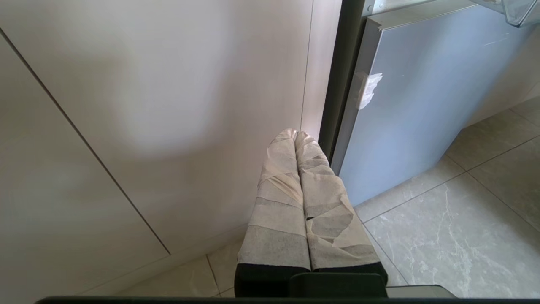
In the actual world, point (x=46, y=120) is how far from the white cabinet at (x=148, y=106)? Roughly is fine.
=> The distance is about 16 cm.
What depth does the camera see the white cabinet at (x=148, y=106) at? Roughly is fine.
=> The depth is 52 cm.
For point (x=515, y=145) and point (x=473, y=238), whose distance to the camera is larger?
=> Point (x=515, y=145), I'd say.
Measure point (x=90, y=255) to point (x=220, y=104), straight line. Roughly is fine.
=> About 58 cm.
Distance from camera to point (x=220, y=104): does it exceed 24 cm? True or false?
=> true
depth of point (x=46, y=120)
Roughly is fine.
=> Looks like 46 cm.
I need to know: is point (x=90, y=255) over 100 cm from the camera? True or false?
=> false
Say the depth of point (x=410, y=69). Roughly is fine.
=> Roughly 64 cm from the viewpoint.
